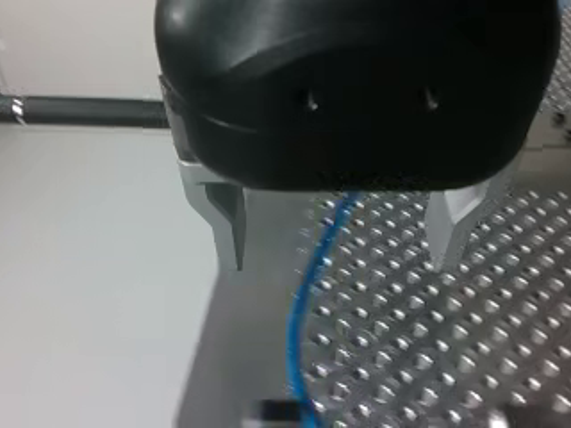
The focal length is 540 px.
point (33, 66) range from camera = 67 inches
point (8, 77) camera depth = 68 inches
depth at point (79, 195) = 17 inches
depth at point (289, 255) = 13 inches
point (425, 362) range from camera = 10 inches
